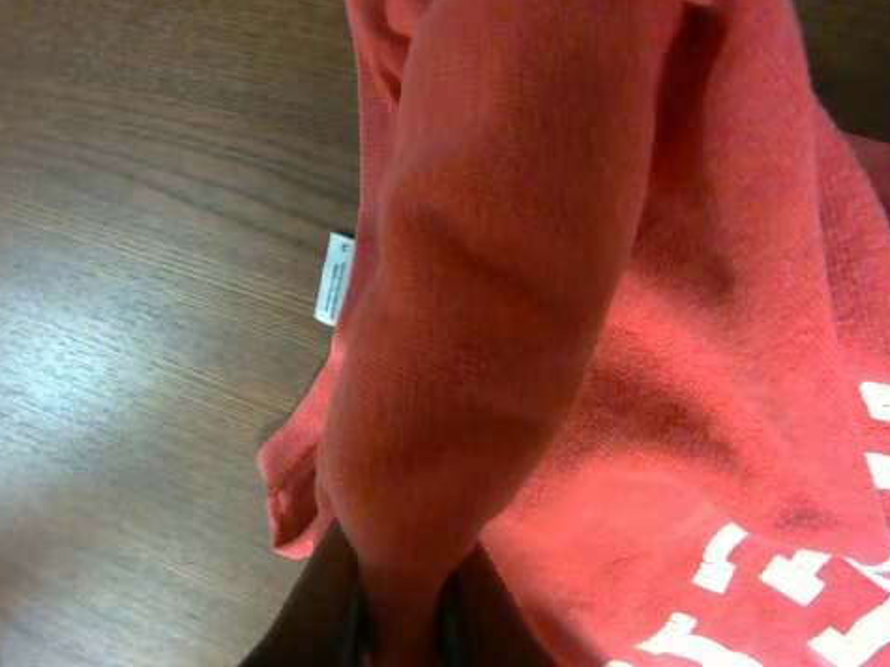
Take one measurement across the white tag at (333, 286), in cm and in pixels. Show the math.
Physical size ≈ 3.3 cm
Edge pixels: (326, 322), (344, 236)
Size in pixels = sqrt((344 - 326)^2 + (322 - 236)^2) = 88 px
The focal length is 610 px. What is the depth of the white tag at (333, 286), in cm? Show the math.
Depth = focal length * physical size / size in pixels = 610 * 3.3 / 88 = 22.9 cm
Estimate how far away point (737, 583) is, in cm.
18.6
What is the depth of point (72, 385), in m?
0.277
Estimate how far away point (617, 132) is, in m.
0.091
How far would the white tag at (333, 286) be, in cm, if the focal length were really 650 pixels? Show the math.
Depth = focal length * physical size / size in pixels = 650 * 3.3 / 88 = 24.4 cm
